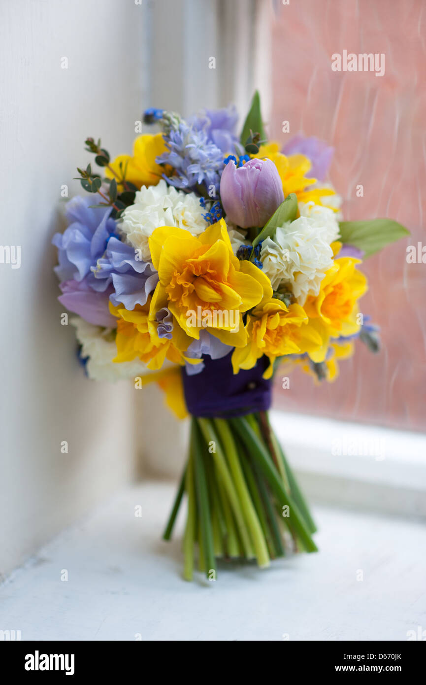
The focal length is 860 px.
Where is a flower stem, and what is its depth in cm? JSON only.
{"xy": [203, 500], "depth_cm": 55.4}
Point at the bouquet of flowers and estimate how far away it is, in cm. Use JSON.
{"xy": [217, 305], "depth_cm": 47.8}
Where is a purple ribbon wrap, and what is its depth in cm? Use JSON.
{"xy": [227, 389], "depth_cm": 54.4}
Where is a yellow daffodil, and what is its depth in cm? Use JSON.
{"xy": [205, 282], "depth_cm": 47.6}
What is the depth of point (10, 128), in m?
0.505
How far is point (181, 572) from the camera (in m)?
0.561
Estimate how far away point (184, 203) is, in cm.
49.3
